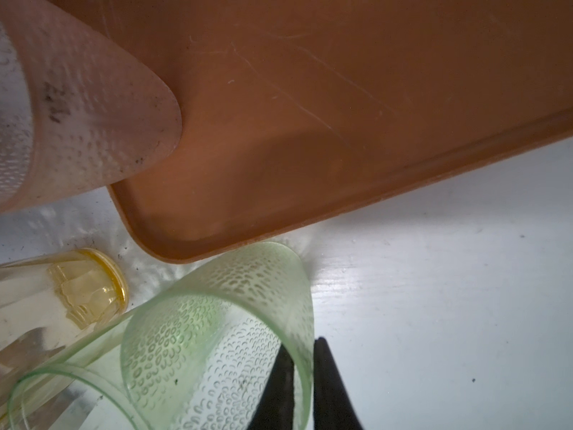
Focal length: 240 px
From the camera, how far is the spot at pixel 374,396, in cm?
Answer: 16.7 centimetres
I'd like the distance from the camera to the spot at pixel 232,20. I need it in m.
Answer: 0.128 metres
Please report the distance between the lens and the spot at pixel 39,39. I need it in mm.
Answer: 76 millimetres
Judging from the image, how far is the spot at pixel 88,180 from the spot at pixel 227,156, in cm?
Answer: 6.5 centimetres
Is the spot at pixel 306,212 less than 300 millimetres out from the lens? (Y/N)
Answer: Y
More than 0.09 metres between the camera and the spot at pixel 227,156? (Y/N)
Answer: Y
